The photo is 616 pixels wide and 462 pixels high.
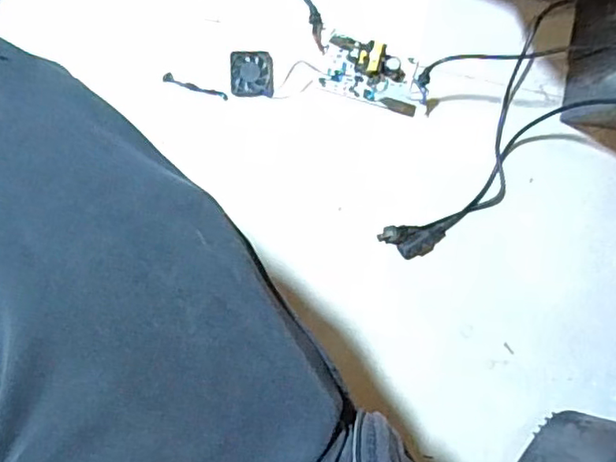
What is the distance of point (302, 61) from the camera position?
751 millimetres

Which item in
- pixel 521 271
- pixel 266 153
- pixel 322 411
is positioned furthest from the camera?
pixel 521 271

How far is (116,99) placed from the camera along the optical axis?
2.298ft

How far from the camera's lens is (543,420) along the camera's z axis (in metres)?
0.85

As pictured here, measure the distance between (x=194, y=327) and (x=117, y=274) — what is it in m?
0.05

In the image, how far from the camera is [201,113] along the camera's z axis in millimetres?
737

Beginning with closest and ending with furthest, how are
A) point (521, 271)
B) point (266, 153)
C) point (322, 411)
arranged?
point (322, 411) < point (266, 153) < point (521, 271)

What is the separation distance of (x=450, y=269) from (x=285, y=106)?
0.31 metres

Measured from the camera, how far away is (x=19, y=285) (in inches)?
12.30

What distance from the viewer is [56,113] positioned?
0.34 m

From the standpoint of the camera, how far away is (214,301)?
1.103 ft

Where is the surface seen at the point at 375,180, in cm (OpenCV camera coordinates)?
(8.4, -6.3, 79.3)

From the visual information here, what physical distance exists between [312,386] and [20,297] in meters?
0.18

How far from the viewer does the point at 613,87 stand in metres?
0.75

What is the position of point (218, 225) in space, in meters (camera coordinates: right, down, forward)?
(-0.055, -0.003, 0.359)

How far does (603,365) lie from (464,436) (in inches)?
8.71

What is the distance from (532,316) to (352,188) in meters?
0.31

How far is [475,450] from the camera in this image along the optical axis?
0.84 meters

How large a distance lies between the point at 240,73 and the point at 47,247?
47.7 centimetres

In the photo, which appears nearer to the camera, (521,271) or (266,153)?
(266,153)

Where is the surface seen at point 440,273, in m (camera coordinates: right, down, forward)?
(0.175, 0.061, 0.827)

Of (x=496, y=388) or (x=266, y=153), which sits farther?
(x=496, y=388)

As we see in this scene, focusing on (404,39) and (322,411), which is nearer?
(322,411)
